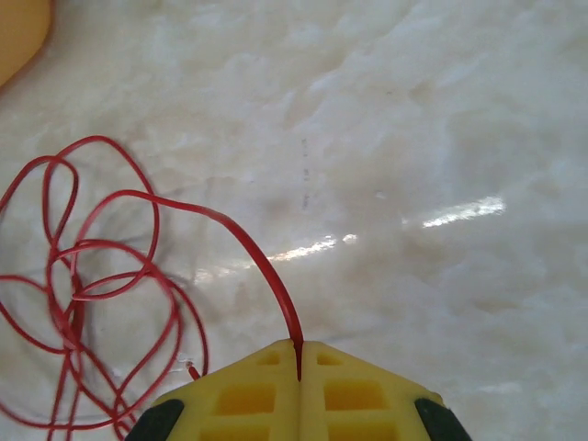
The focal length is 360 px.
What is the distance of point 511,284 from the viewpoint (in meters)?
0.181

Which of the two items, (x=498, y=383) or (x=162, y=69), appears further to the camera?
(x=162, y=69)

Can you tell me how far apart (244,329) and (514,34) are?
0.697ft

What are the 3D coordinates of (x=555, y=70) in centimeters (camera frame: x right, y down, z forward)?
(12.9, -7.6, 17.7)

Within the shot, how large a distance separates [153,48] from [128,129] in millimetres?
52

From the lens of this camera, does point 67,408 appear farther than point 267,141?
Yes

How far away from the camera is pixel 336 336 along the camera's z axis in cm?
19.9

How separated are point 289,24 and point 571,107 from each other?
15.3cm

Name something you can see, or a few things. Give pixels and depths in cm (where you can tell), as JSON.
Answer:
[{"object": "bench", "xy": [441, 138], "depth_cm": 18.8}, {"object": "yellow tray", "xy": [18, 28], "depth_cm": 21.2}, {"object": "red cable", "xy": [241, 237]}]

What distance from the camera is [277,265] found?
0.206 metres

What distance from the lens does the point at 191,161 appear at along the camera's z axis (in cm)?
21.7

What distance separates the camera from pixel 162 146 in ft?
0.724

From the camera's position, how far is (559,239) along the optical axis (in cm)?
17.6

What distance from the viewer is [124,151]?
22.6 cm

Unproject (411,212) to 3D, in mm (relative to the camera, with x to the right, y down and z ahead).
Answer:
(62, -6, 191)

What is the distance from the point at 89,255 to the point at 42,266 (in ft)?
0.123

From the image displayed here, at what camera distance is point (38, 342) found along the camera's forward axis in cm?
23.8
